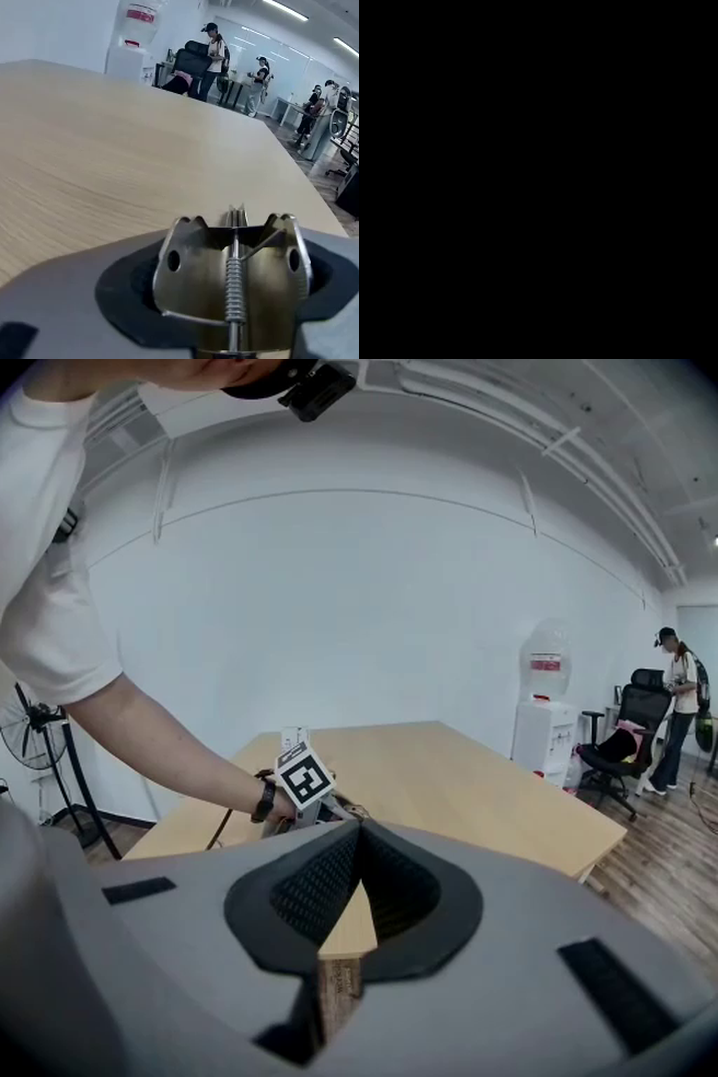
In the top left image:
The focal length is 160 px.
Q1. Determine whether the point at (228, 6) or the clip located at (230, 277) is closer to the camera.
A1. the clip located at (230, 277)

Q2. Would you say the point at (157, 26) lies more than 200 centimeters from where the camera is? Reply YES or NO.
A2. NO

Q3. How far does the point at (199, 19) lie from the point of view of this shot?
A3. 278 centimeters

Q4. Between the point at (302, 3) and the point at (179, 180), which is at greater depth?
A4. the point at (302, 3)

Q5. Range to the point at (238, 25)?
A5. 318 centimeters

